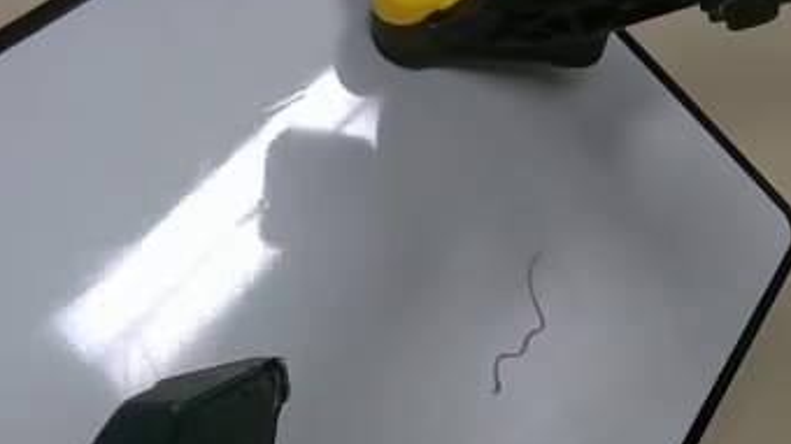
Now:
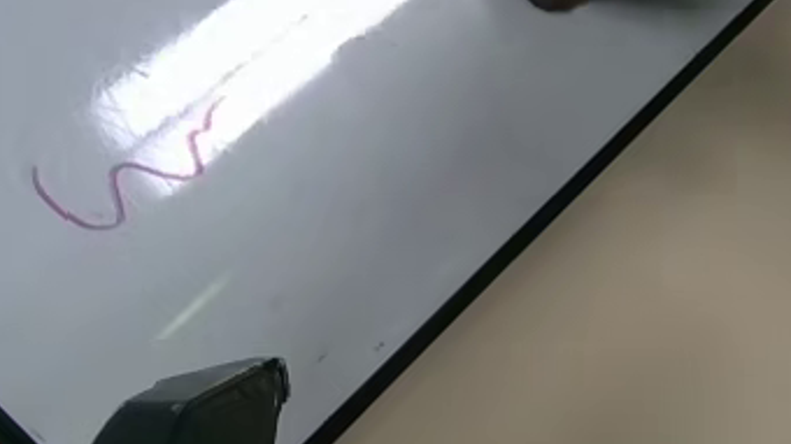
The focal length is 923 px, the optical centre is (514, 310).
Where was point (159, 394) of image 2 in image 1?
on the gripper
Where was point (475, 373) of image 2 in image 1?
out of view
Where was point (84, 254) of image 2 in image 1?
out of view
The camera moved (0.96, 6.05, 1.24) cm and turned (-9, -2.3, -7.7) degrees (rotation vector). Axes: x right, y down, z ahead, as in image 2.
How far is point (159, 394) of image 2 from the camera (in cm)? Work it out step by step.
Same point in image 1: it moves with the camera, so can't triangulate
Depth by eye ≈ 8.1 cm
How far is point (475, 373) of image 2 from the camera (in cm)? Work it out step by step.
Same point in image 1: out of view, so can't triangulate
Depth by eye ≈ 21.1 cm
